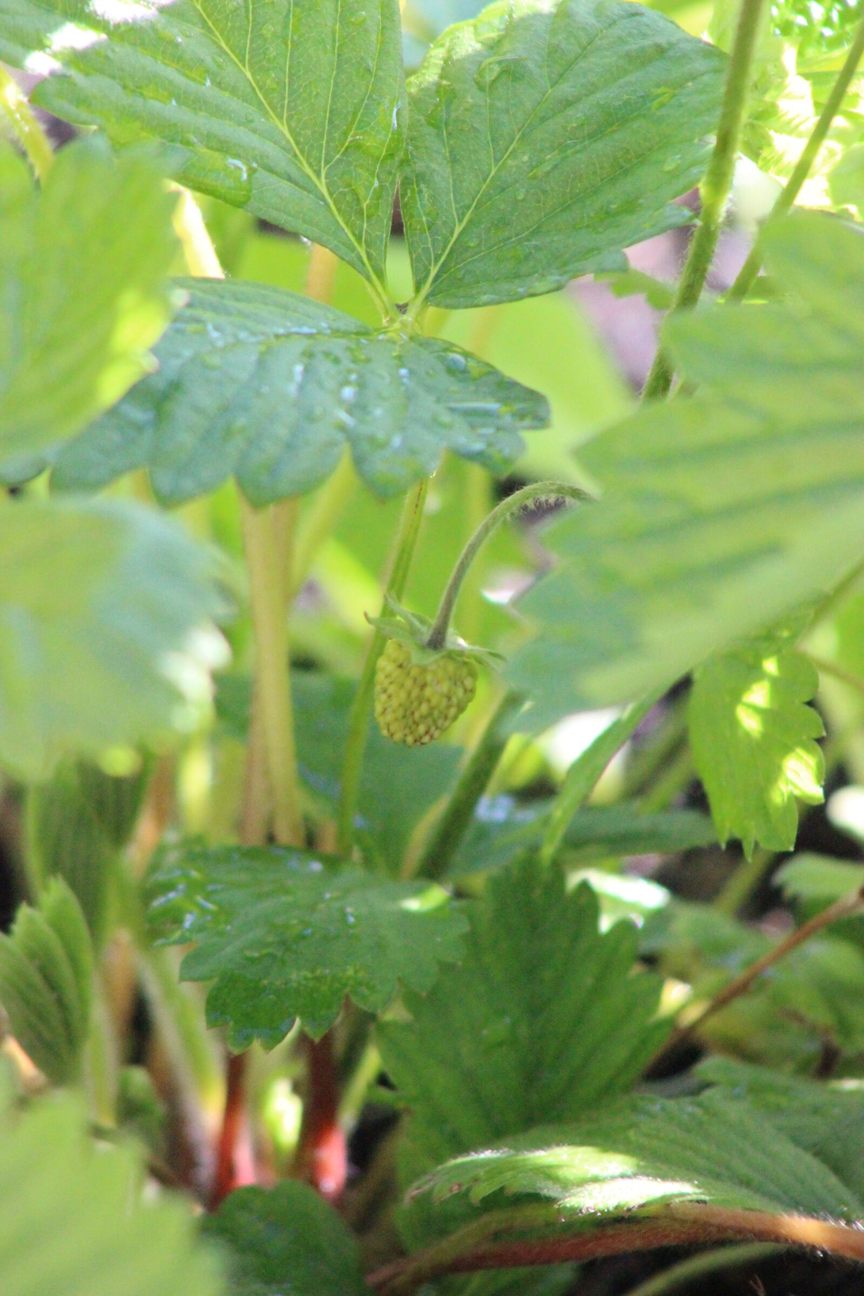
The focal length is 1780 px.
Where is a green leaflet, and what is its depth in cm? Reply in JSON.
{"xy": [296, 405], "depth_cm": 18.2}
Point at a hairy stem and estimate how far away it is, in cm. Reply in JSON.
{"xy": [368, 670], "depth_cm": 21.7}
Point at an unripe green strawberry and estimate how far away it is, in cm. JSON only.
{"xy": [420, 694], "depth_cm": 20.3}
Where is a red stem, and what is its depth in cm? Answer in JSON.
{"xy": [323, 1124], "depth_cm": 23.9}
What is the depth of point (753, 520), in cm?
14.5
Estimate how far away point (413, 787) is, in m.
0.257
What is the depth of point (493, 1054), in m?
0.222
